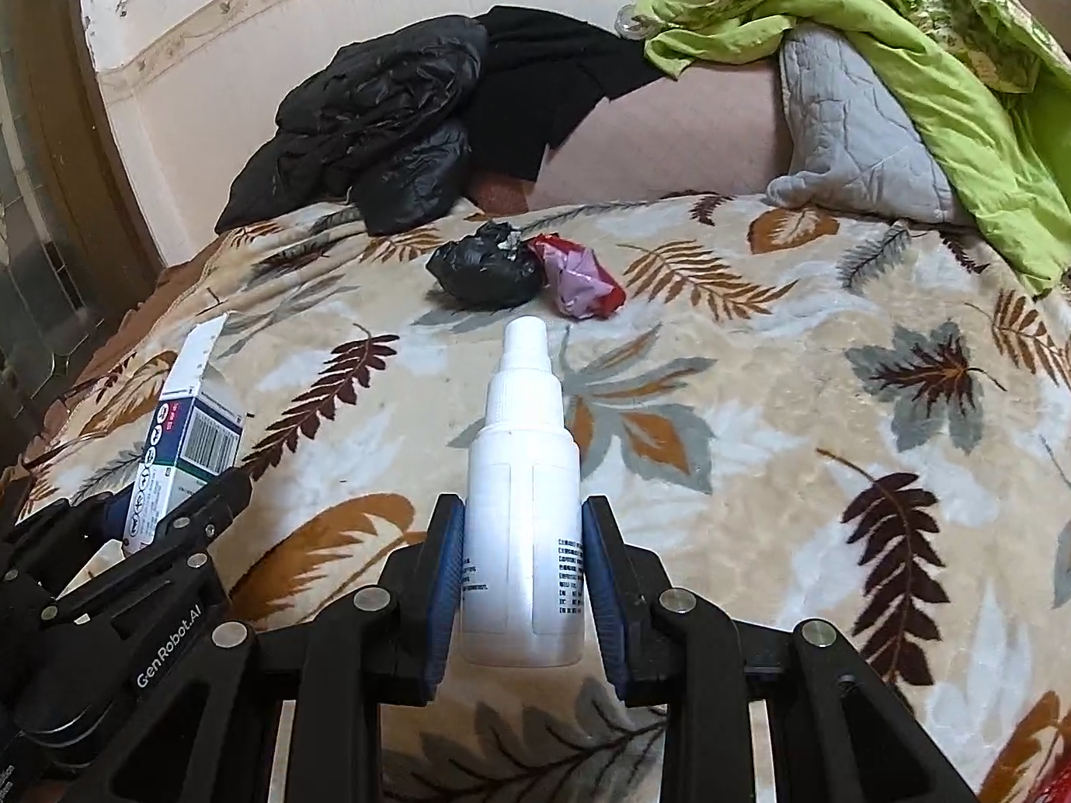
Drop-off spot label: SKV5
Q: Quick check: width of the white spray bottle at 522,509?
A: About 28 millimeters.
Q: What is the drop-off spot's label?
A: The drop-off spot's label is SKV5.
Q: From the camera, how far is the leaf-patterned bed blanket at 799,408?
A: About 254 millimeters.
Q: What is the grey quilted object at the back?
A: A pillow
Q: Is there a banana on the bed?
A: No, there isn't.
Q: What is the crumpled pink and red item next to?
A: It is next to a crumpled black plastic bag.
